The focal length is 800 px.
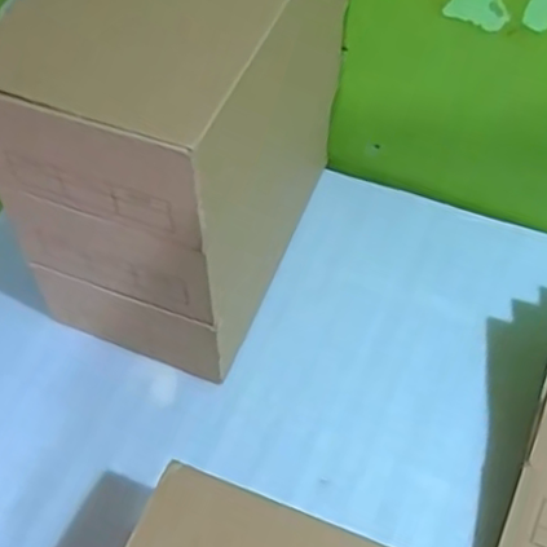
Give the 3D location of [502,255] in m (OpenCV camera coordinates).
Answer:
(0.242, -0.020, 0.874)

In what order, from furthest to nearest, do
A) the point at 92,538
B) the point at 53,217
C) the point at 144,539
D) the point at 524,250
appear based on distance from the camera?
the point at 524,250
the point at 92,538
the point at 53,217
the point at 144,539

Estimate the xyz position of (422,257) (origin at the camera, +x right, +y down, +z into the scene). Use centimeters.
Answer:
(15.9, -1.7, 87.8)

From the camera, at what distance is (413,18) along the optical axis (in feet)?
2.479

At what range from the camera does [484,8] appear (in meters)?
0.714

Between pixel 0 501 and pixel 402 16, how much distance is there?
0.581 m

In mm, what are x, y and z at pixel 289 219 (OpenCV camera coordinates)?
(17, -60, 886)

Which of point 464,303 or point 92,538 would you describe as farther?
point 464,303

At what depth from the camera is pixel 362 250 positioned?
88.6 cm

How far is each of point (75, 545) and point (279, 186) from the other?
388 millimetres

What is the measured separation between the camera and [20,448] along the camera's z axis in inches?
29.45

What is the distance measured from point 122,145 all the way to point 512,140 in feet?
1.467

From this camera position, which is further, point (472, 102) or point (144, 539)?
point (472, 102)

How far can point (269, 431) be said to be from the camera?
76.6 cm

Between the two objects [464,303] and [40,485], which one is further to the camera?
[464,303]

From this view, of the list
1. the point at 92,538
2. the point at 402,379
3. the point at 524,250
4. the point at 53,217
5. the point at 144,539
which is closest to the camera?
the point at 144,539

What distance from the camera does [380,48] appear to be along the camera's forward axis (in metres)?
0.799

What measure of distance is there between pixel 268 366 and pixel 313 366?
0.146 feet

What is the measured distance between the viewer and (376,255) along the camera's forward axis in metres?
0.883

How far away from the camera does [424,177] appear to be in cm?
91.0

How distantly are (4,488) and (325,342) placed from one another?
33.5cm

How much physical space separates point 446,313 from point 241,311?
21.1 centimetres

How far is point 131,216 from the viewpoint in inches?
23.19
